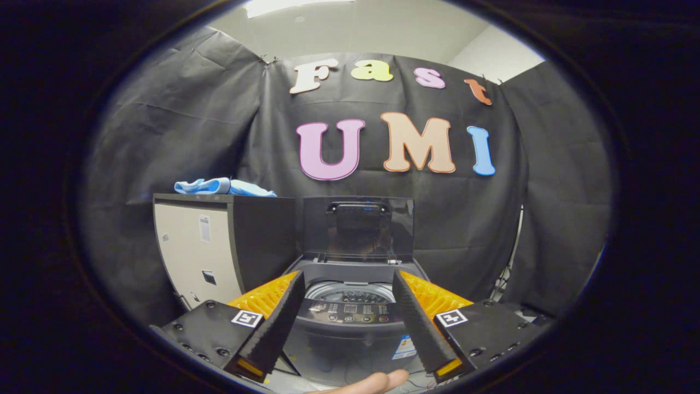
Q: Need depth of the lid at (358,227) from the camera. Measure in cm. Return JSON.
A: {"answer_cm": 55.5}
Q: Please tell me the depth of the clothes at (221,187) as seen from the camera. Measure in cm. Return JSON.
A: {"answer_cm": 30.6}
Q: Range to the spot at pixel (270,134), in cm? Return JSON.
A: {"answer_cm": 75.7}
Q: How far is the spot at pixel (333,106) from where the picture was taken, in cm? Return JSON.
A: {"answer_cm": 73.9}
Q: depth of the spot at pixel (237,248)
Measure in cm. Return JSON.
A: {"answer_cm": 25.6}
